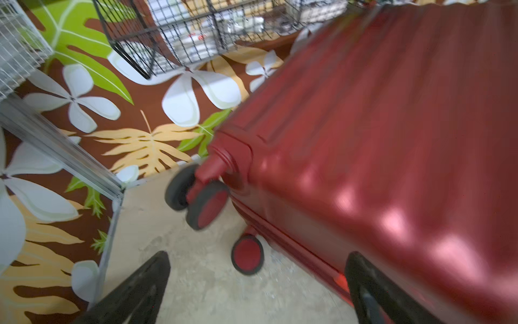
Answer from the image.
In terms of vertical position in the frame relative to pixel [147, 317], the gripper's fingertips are further up.
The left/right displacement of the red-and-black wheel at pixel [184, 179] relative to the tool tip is 7cm to the left.
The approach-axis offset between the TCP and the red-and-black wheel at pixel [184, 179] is 9cm.
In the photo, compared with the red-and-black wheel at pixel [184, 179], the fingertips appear lower.
